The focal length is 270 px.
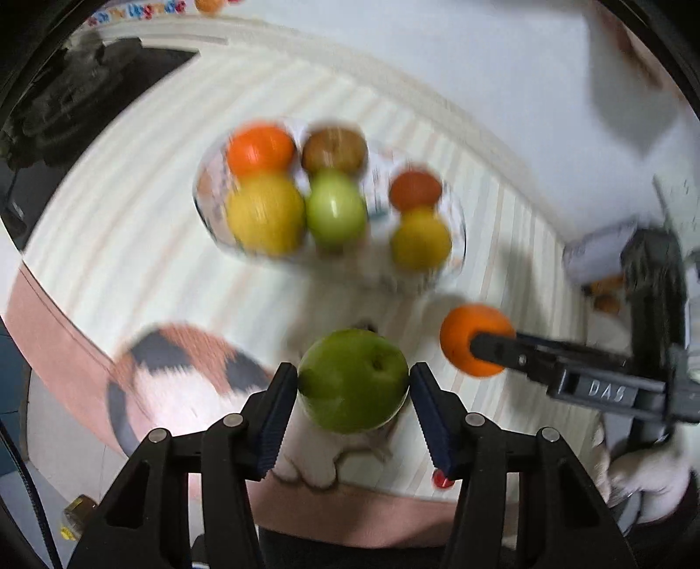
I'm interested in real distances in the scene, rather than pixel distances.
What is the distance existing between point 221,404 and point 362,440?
133 millimetres

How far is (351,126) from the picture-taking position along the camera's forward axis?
29.2cm

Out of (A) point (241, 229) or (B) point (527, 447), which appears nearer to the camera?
(B) point (527, 447)

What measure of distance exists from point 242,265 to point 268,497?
217mm

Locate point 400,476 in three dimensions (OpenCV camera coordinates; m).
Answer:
(0.050, 0.185, 0.230)

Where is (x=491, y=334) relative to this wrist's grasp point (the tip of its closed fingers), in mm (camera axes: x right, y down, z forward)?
(89, -11, 23)

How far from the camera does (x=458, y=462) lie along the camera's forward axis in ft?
0.202

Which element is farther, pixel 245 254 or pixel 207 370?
pixel 245 254

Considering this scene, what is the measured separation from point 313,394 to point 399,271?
0.174m

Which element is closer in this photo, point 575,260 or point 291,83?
point 291,83

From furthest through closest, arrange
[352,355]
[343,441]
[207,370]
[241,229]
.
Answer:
[343,441] > [207,370] > [241,229] > [352,355]

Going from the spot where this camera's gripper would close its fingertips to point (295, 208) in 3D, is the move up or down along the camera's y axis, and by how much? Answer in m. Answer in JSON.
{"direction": "up", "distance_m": 0.102}

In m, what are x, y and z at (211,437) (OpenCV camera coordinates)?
(-0.041, 0.041, 0.063)

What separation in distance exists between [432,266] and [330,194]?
11.2 centimetres

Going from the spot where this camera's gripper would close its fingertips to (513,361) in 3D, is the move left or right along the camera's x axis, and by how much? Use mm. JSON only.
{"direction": "right", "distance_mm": 97}

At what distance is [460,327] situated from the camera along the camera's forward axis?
0.600ft

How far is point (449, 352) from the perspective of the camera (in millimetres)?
188

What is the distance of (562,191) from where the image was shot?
1.082 ft

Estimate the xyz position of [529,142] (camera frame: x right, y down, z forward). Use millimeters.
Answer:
(272, -237, 293)

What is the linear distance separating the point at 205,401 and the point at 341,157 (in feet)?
0.776

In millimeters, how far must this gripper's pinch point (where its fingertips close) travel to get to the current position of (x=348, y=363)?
26

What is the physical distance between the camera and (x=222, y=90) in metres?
0.246

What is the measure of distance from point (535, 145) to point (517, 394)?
1.213ft

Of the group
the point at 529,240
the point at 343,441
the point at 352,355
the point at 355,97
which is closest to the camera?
the point at 352,355

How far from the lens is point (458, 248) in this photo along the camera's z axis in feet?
0.884

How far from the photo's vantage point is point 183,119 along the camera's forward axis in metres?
0.224

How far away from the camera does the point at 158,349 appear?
186 mm
